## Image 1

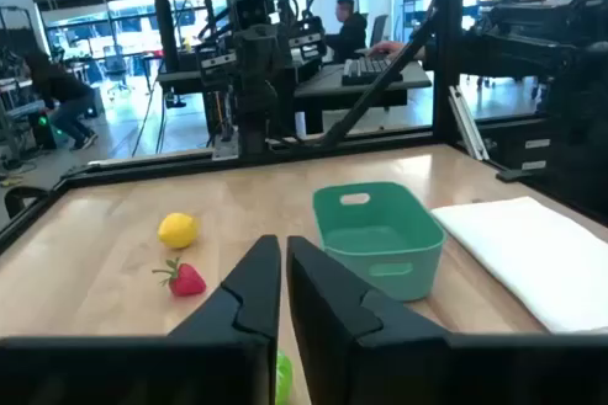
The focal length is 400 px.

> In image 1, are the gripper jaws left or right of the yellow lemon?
right
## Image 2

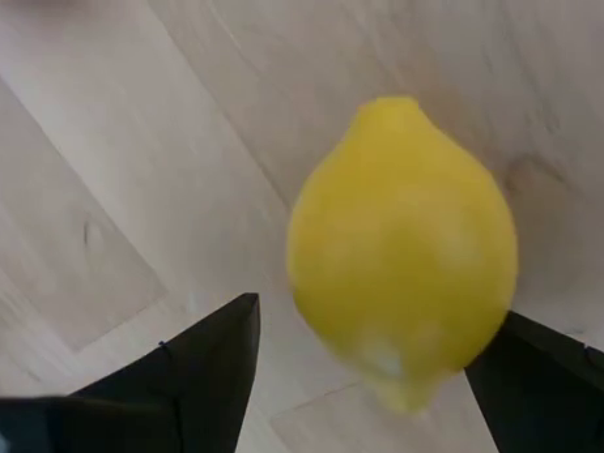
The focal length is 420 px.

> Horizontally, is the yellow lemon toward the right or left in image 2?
right
